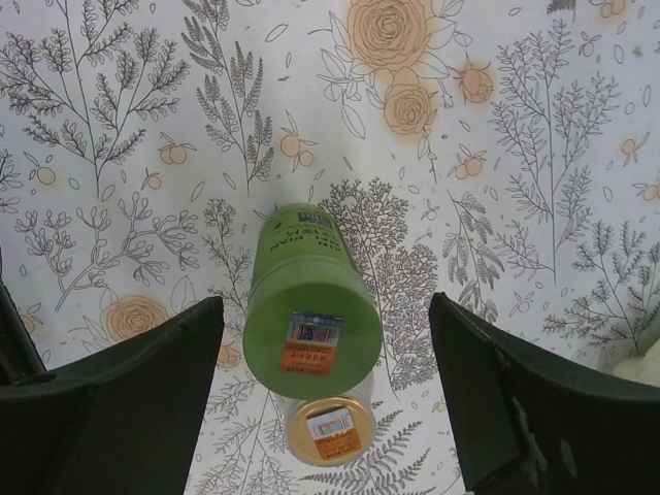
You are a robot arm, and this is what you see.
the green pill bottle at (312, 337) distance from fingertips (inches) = 0.6
